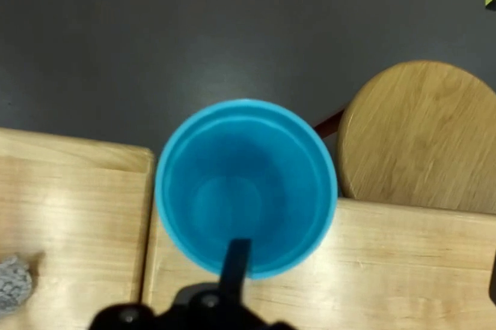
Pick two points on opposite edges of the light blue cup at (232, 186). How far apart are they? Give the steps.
True size ≈ 7.5 cm
Opposite edges: (155, 177), (336, 199)
Apparent size = √((336 − 155)² + (199 − 177)²) = 182 px
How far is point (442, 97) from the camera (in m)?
0.73
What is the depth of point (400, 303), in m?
0.35
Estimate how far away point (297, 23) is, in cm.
145.2
